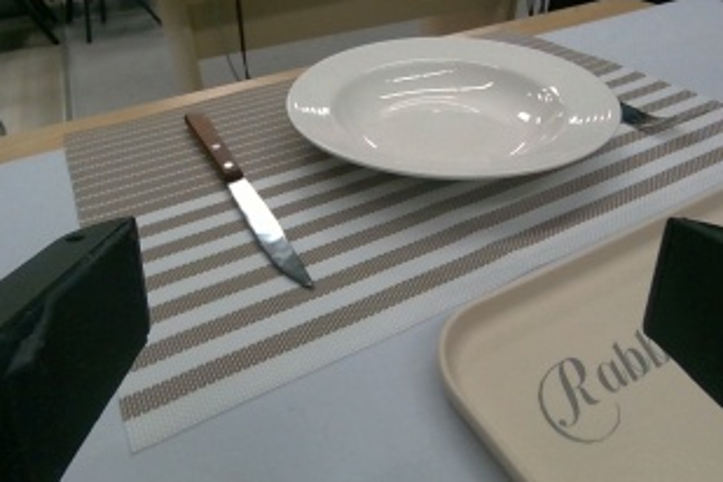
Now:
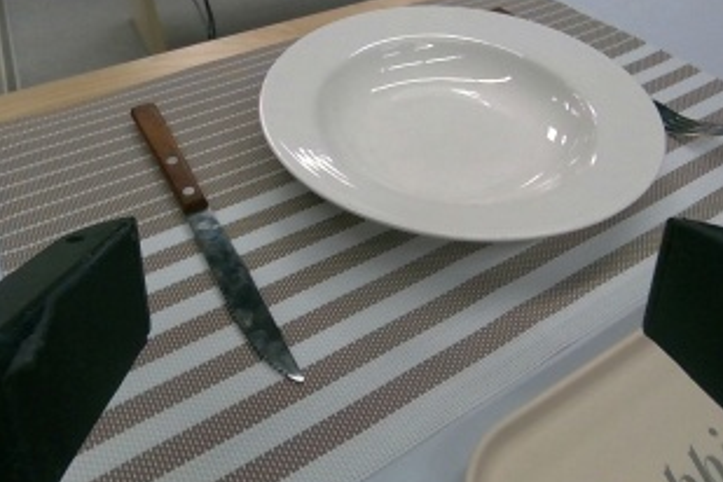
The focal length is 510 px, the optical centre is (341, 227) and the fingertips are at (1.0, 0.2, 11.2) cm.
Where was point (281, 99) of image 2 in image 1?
[305, 98]
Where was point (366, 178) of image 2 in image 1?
[372, 150]
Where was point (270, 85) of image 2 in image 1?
[295, 91]
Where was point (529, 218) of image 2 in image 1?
[503, 166]
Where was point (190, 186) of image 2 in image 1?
[229, 162]
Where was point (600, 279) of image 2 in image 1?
[570, 224]
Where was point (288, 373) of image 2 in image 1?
[303, 282]
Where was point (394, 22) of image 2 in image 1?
[396, 50]
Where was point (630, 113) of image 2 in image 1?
[592, 98]
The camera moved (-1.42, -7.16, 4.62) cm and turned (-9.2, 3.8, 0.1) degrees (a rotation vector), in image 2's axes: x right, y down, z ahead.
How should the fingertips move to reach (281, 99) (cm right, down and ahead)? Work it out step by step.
In image 1: (305, 98)
Lens distortion: small
Corrected for the turn = (305, 98) rotated by (9.2, -3.8, -0.1) degrees = (267, 5)
Parallax in y = 5 - 99 = -94 px
Pixels from centre = 5 - 227 = -222 px
Depth = (focal length * move down - pixels from centre * move ahead) / parallax = (510 * (-7.16) - (-222) * 4.62) / (-94) = (-3651.6 - (-1025.64)) / (-94) = -2625.96 / (-94) = 27.9 cm
Right of the camera = (x - centre x) * depth / focal length = (281 - 341) * 27.9 / 510 = -3.3 cm
Down from the camera = (y - centre y) * depth / focal length = (99 - 227) * 27.9 / 510 = -7.0 cm
Offset = (right, down, depth) - fingertips = (-3.3, -7.0, 27.9) - (1.0, 0.2, 11.2) = (-4.3, -7.2, 16.7) cm
Is that point where the fingertips would close? no
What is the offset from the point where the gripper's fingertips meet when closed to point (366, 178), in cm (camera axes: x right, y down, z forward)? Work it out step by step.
In image 1: (372, 150)
Lens distortion: small
Corrected for the turn = (372, 150) rotated by (9.2, -3.8, -0.1) degrees = (338, 64)
Parallax in y = 64 - 178 = -114 px
Pixels from centre = 64 - 227 = -163 px
Depth = (focal length * move down - pixels from centre * move ahead) / parallax = (510 * (-7.16) - (-163) * 4.62) / (-114) = (-3651.6 - (-753.06)) / (-114) = -2898.54 / (-114) = 25.4 cm
Right of the camera = (x - centre x) * depth / focal length = (366 - 341) * 25.4 / 510 = 1.2 cm
Down from the camera = (y - centre y) * depth / focal length = (178 - 227) * 25.4 / 510 = -2.4 cm
Offset = (right, down, depth) - fingertips = (1.2, -2.4, 25.4) - (1.0, 0.2, 11.2) = (0.2, -2.6, 14.2) cm
Is that point where the fingertips would close? no
